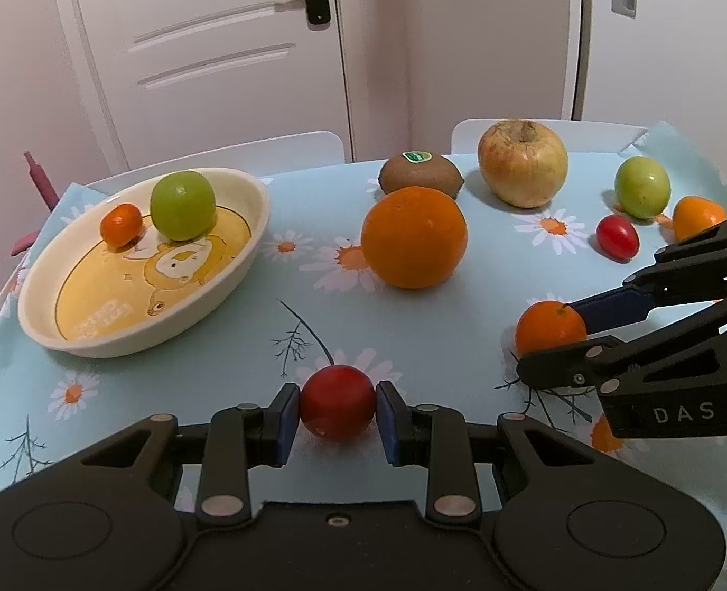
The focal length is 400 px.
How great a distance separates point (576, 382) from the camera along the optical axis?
14.1cm

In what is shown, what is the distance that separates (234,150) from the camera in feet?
1.06

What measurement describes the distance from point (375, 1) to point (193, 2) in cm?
51.9

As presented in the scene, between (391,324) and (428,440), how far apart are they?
0.378ft

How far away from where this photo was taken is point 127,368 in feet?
0.65

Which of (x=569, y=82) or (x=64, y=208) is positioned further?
(x=569, y=82)

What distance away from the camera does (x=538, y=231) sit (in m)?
0.27

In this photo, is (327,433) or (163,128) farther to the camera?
(163,128)

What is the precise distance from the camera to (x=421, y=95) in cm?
99.5

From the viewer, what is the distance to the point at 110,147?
1032 millimetres

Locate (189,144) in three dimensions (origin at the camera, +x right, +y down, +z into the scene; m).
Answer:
(-0.551, -0.488, 1.110)

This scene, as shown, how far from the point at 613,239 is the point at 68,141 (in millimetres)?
1255

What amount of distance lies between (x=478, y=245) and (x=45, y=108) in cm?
113.4

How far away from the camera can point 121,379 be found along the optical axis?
192 mm

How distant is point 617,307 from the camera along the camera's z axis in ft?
0.53

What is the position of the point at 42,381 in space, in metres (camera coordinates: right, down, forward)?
(-0.208, 0.055, 0.188)

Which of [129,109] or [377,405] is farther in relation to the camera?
[129,109]

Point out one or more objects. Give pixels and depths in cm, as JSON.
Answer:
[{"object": "apple", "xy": [522, 163], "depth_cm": 25.6}, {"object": "cream oval dish", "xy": [80, 328], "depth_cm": 21.3}, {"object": "small red fruit", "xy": [338, 401], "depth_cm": 14.2}, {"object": "kiwi", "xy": [421, 174], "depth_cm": 27.6}, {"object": "daisy-print blue cloth", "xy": [248, 316], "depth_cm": 22.3}, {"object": "green fruit", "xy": [183, 205], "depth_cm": 25.4}]
